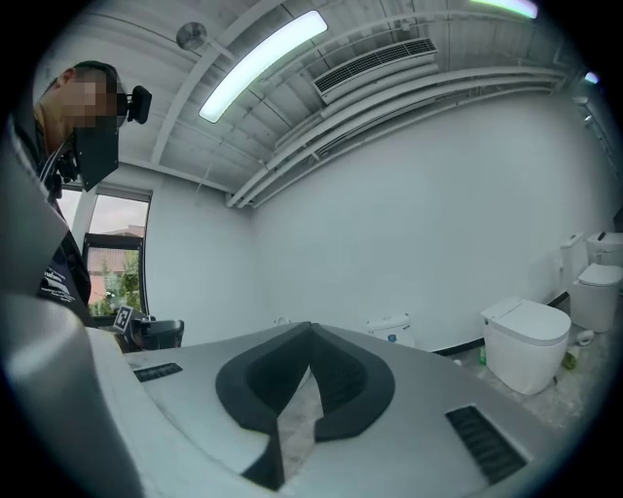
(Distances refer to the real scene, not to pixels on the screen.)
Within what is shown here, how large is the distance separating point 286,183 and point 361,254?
62.18 inches

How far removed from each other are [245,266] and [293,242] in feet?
3.038

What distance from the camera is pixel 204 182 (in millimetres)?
1884

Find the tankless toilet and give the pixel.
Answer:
[526, 340]

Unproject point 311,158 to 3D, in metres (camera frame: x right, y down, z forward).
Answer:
(-0.007, -1.309, 1.934)

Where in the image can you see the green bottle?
(481, 355)

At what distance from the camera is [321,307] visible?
6.074 feet

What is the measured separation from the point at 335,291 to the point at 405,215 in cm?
120.0

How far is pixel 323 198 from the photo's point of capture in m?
1.943

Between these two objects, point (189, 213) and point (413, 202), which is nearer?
point (413, 202)

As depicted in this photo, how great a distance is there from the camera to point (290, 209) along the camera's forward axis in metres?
2.232

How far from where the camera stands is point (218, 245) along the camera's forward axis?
6.658 ft

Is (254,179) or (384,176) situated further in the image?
(254,179)

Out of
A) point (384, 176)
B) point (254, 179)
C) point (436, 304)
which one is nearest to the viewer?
point (436, 304)

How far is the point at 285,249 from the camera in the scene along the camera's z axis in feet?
7.316

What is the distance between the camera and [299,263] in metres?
2.081

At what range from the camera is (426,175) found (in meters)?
1.286

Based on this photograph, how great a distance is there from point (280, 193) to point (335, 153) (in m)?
1.101

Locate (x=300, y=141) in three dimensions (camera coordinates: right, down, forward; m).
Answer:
(-0.144, -1.263, 1.511)
